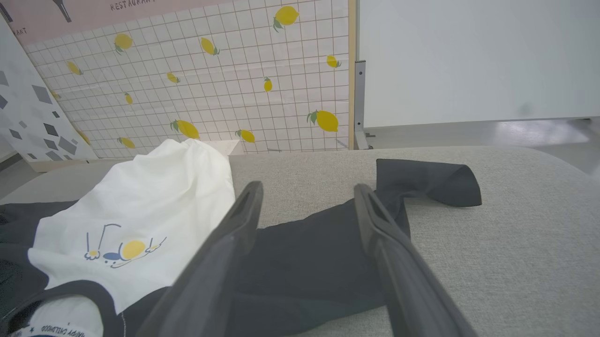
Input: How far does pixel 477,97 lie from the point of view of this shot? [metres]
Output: Roughly 0.875 metres
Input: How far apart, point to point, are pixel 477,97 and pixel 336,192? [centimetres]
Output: Roughly 91.6 centimetres
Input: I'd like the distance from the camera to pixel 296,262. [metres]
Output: Roughly 0.224 metres
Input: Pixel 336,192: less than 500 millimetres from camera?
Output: Yes
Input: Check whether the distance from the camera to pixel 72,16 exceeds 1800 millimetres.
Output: No
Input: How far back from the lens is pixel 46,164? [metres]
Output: Roughly 1.176 metres
